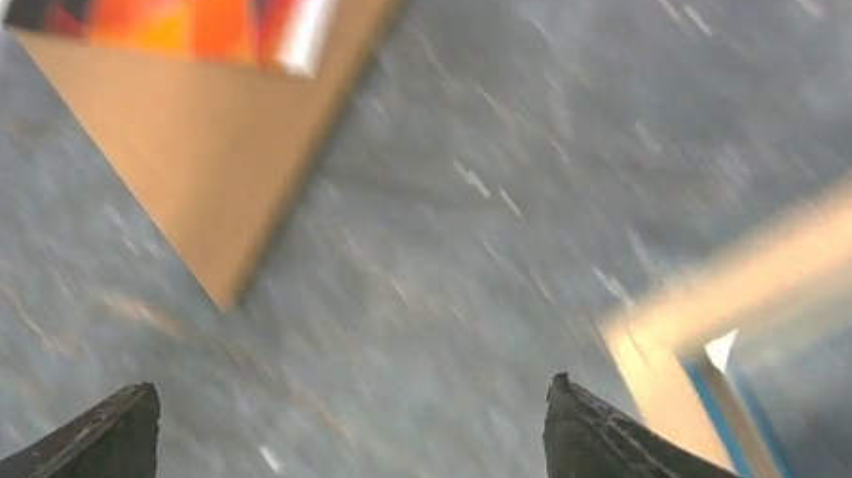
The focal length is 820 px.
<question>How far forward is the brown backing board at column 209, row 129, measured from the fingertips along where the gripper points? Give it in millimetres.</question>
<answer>202 millimetres</answer>
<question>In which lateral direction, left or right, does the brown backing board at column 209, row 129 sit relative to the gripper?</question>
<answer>left</answer>
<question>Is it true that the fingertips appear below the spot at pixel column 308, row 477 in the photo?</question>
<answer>no</answer>
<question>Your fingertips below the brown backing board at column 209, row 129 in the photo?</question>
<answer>yes</answer>
